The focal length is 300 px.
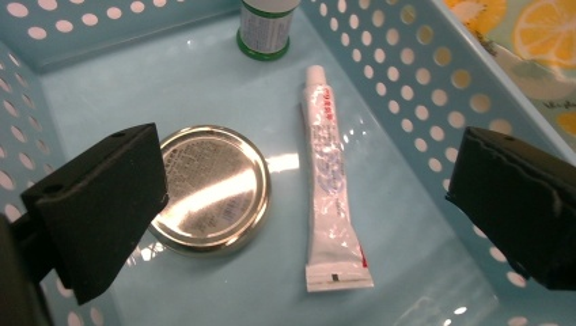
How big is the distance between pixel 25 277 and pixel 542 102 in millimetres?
241

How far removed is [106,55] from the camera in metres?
0.198

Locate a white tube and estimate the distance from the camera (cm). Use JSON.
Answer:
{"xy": [332, 204], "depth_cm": 16.6}

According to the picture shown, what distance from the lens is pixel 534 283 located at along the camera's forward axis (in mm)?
152

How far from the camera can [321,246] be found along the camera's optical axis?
0.160 meters

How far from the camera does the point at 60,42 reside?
0.185 metres

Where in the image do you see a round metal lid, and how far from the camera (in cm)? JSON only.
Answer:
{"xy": [211, 190], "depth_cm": 15.1}

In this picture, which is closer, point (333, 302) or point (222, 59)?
point (333, 302)

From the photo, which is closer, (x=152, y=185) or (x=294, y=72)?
(x=152, y=185)

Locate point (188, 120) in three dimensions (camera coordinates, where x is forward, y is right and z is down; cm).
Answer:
(18.9, -6.4, -2.8)

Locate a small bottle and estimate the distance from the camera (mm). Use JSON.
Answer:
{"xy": [265, 30], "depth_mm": 190}

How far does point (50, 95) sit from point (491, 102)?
0.810 ft

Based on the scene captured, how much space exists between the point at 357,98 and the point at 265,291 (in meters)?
0.143

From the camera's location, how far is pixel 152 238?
161mm

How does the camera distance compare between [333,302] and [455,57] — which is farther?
[333,302]

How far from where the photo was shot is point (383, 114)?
0.660ft

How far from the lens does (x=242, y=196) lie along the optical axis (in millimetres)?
152

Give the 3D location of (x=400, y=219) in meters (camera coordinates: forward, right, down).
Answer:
(0.186, 0.071, 0.036)

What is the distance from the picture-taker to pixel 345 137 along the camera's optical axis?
0.201 meters

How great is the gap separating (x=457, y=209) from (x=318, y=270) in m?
0.093
